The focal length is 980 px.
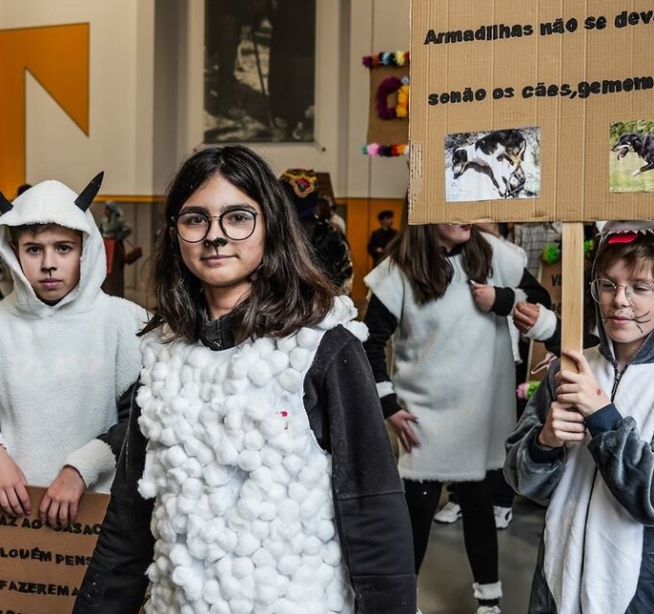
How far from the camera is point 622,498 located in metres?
1.70

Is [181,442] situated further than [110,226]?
No

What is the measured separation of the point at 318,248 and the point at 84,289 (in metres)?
1.09

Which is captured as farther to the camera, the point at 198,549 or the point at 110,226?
the point at 110,226

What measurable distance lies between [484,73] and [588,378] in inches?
22.0

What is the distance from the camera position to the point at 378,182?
12060mm

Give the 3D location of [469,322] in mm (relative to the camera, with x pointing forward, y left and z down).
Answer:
(3140, -458, 51)

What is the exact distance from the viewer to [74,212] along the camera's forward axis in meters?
2.16

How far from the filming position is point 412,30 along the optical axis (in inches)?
67.8

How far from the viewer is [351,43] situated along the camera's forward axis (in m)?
12.1

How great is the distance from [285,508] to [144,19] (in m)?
13.2

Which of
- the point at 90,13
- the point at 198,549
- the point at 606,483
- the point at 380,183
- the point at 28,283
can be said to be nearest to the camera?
the point at 198,549

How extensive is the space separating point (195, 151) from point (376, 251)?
8.86 metres

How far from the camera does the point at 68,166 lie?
48.6 ft

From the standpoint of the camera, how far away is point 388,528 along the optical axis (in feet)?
4.65

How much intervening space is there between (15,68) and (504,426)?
13820 millimetres

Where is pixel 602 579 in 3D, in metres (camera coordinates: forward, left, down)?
(1.76, -0.51, 0.50)

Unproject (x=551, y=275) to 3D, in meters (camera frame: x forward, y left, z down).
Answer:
(4.45, -1.02, -0.15)

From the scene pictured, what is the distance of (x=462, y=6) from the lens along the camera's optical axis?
5.54 ft

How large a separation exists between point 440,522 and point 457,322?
5.68 feet

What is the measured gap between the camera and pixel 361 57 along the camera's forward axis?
11.9 meters

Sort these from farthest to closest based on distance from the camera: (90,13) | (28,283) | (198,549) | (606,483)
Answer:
(90,13), (28,283), (606,483), (198,549)

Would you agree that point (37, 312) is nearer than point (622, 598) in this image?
No
